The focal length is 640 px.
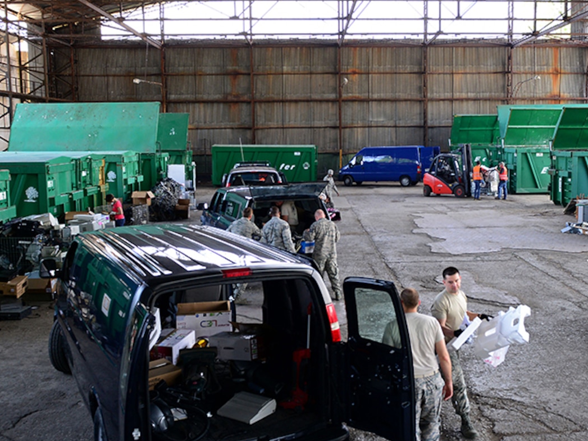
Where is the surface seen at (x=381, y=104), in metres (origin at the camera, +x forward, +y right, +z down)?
(34.52, 4.76, -6.33)

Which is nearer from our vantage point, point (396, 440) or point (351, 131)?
point (396, 440)

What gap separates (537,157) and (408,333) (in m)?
22.5

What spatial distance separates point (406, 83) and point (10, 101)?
19.3 metres

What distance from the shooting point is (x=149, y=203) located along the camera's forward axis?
17844 millimetres

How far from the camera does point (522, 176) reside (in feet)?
81.2

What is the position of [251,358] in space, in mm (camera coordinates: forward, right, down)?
(5059, -329, 1081)

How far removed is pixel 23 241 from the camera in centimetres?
1019

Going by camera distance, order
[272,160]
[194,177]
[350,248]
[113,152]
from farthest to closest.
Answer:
[272,160]
[194,177]
[113,152]
[350,248]

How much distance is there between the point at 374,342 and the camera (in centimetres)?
422

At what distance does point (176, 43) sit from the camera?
1355 inches

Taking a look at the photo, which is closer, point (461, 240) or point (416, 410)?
point (416, 410)

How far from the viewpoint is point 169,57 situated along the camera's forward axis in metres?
34.7

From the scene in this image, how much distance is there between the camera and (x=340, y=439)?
4176 millimetres

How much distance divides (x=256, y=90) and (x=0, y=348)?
92.3 feet

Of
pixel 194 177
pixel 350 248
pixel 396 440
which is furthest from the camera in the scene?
pixel 194 177

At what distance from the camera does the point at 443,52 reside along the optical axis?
34.1 m

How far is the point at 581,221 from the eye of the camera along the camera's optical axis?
15439 millimetres

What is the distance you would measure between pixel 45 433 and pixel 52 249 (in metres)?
5.17

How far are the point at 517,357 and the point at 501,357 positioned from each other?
2117 mm

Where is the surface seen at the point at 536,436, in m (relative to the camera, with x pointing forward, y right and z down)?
(5.12, 2.01, 1.79)

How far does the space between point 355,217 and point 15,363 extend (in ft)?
43.1

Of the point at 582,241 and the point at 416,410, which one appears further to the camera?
the point at 582,241
